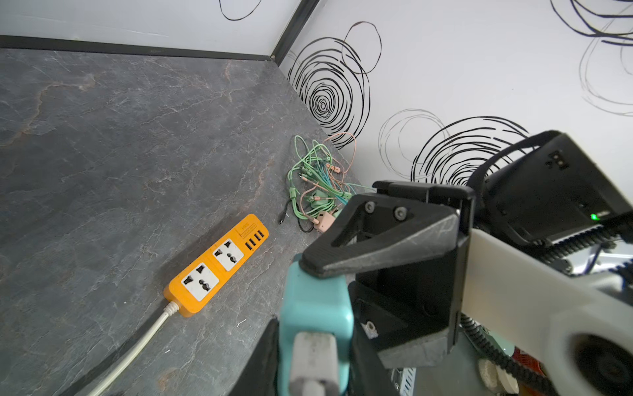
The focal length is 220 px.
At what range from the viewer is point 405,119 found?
2.126 ft

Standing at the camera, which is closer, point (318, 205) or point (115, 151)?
point (115, 151)

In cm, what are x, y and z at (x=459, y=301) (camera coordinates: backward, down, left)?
(-13.3, 5.6, -8.8)

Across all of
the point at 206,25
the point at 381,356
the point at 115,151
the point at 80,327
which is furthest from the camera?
the point at 206,25

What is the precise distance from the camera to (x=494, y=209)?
16.5cm

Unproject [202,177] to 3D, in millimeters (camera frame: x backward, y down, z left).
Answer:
(-379, -38, 193)

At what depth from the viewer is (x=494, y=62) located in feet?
1.680

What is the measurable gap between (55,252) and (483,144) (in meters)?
0.822

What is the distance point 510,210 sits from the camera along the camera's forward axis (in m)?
0.158

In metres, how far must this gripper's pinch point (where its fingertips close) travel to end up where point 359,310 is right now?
0.063

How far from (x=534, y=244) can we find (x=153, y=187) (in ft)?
1.407

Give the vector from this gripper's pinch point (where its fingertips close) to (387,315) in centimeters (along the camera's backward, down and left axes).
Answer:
(-4.4, 1.6, -4.6)

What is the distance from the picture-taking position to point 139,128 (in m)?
0.348

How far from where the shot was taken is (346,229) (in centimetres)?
12.3

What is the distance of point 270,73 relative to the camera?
2.165 feet

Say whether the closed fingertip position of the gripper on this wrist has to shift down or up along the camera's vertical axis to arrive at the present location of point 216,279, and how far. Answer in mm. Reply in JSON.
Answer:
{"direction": "down", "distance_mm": 47}

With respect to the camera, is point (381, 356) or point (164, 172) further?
point (164, 172)

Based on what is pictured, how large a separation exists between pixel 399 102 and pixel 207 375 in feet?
2.310

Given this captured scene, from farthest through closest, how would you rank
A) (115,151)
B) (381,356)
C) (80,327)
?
(115,151) → (80,327) → (381,356)

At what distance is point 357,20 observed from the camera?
614 mm

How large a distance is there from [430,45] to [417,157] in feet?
0.881

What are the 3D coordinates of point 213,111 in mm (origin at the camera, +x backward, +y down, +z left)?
(-458, -174, 209)

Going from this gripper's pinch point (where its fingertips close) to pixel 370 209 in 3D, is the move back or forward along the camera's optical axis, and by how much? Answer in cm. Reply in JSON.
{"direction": "forward", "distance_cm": 4.6}

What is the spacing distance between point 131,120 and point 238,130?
0.184 m

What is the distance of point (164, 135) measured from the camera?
367 millimetres

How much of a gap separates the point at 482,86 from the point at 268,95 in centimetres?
54.0

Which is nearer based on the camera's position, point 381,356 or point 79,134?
point 381,356
